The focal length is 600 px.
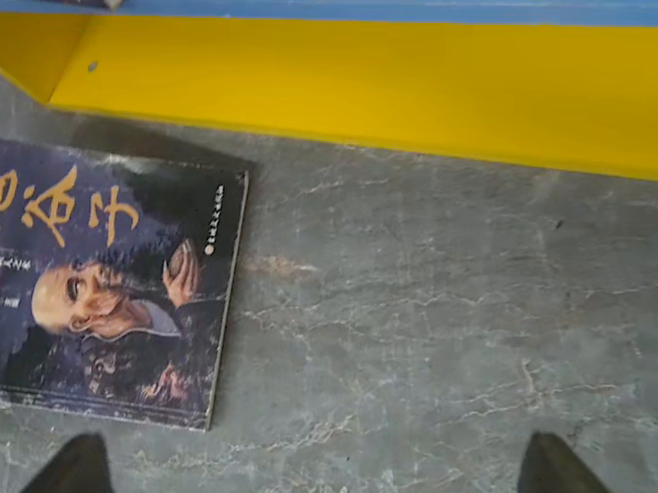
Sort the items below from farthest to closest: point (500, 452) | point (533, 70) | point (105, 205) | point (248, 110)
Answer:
point (248, 110) → point (105, 205) → point (533, 70) → point (500, 452)

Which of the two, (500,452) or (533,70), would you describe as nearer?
(500,452)

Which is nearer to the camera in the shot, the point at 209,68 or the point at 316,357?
the point at 316,357

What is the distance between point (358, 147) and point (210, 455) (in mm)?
194

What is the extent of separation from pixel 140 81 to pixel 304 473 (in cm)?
29.2

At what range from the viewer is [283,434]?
36.1cm

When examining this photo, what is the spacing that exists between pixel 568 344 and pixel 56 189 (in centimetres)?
31.7

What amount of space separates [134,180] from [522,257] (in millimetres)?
245

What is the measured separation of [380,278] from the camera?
36.7 cm

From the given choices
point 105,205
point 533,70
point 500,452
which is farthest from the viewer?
point 105,205

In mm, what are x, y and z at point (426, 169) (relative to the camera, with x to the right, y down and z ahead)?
(60, -48, 376)

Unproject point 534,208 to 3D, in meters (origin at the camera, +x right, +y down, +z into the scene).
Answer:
(0.116, -0.023, 0.348)

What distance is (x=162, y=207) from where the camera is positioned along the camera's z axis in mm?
392

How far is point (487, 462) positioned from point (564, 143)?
0.535ft

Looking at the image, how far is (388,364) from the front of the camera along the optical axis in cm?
35.1

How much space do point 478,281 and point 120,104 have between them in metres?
0.298

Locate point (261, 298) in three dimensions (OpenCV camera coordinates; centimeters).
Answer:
(-4.3, 2.7, 38.9)

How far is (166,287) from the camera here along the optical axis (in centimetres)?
38.0

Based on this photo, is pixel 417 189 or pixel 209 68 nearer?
pixel 417 189

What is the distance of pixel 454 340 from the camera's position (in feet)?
1.125

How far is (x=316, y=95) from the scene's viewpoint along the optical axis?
40.6 cm

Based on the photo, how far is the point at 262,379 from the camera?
37.4 centimetres

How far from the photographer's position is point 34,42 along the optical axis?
459 millimetres
